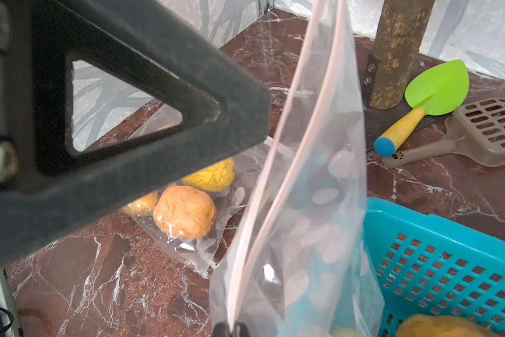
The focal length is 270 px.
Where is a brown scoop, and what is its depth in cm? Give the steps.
Position in the image: (492, 133)
Opposite edges: (463, 105), (476, 161)
Span in pixels = sqrt((476 - 463)**2 + (161 - 105)**2) = 57 px
Physical span ~ 7.4 cm
Depth = focal length * physical span / span in pixels = 270 * 7.4 / 57 = 35.1 cm
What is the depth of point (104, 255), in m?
0.38
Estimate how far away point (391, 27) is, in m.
0.32
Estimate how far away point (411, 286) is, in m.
0.25
